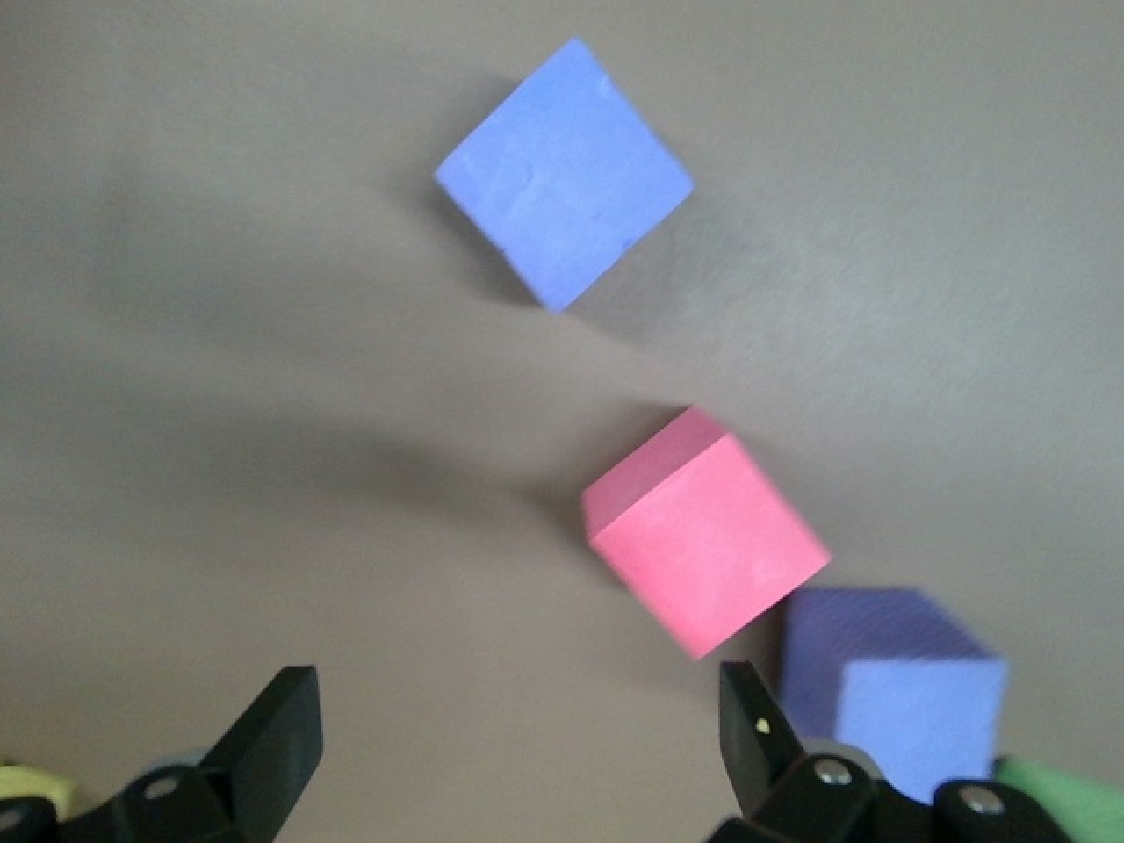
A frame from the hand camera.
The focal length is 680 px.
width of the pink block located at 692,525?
6 centimeters.
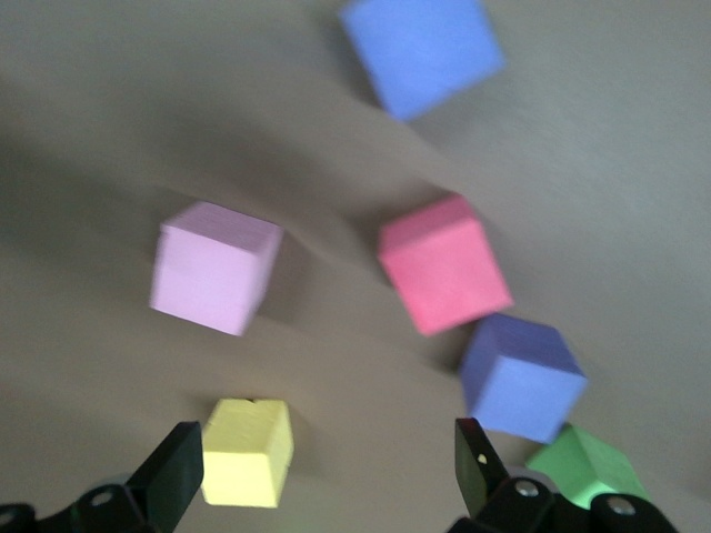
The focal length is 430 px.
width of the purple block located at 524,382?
9 centimeters.
